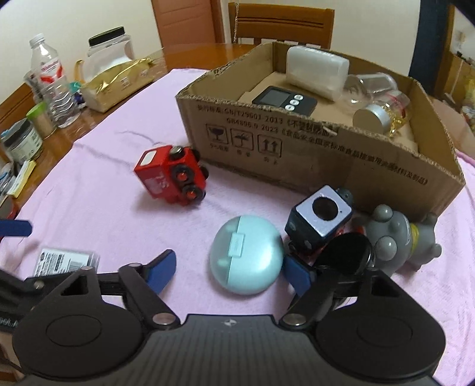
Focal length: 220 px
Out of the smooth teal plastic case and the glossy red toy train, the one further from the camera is the glossy red toy train.
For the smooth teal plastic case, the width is 50 mm.
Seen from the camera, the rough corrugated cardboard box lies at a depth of 152 mm.
